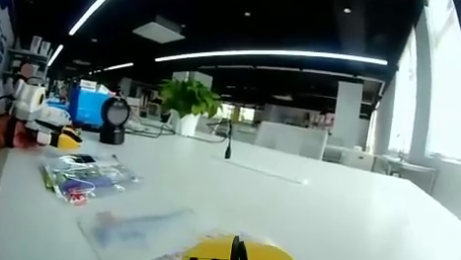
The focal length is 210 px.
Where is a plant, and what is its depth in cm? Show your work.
Pixel: (189, 96)
Endpoints: (190, 80), (190, 113)
Size in the image = 113 - 80 = 33 px
Actual size ~ 17.2 cm
Depth = focal length * actual size / size in the image = 210 * 17.2 / 33 = 109.5 cm
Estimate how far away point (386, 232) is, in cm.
24.1
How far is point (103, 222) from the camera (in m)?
0.165
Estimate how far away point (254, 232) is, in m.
0.225
